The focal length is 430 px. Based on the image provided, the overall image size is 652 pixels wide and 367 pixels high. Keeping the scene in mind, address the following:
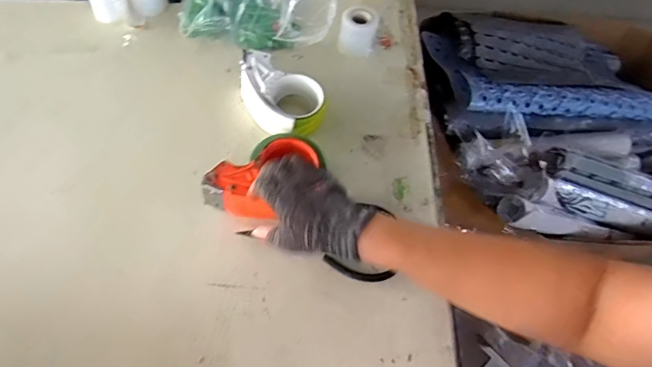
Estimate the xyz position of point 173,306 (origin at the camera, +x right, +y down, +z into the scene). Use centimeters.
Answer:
(-19.0, 15.2, 52.8)

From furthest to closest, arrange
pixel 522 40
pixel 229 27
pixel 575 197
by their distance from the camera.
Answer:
1. pixel 522 40
2. pixel 575 197
3. pixel 229 27

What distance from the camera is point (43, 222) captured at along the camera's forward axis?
53.0cm

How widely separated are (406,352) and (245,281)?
0.207 meters

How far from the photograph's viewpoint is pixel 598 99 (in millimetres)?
1025

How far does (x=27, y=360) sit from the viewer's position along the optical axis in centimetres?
46.2

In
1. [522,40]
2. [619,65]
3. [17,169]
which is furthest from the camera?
[619,65]

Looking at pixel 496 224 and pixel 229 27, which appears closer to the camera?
pixel 229 27

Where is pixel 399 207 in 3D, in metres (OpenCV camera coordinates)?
(0.100, 0.032, 0.623)

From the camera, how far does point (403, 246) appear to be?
16.70 inches

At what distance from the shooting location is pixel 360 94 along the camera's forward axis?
0.700 meters

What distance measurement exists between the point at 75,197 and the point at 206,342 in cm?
26.0

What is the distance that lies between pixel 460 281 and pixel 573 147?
0.719 m

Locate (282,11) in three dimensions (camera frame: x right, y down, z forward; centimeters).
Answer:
(-7.3, -28.4, 69.5)

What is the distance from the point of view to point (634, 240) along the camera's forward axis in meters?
0.998

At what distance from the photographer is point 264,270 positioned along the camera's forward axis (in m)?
0.553

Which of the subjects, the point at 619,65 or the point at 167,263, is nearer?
the point at 167,263

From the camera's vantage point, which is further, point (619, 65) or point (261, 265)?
point (619, 65)

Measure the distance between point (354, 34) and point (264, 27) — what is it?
0.152m

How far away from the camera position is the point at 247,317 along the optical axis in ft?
1.731

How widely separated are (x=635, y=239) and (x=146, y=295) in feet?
3.310

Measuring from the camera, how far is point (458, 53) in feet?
3.666

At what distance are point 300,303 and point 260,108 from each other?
10.99 inches
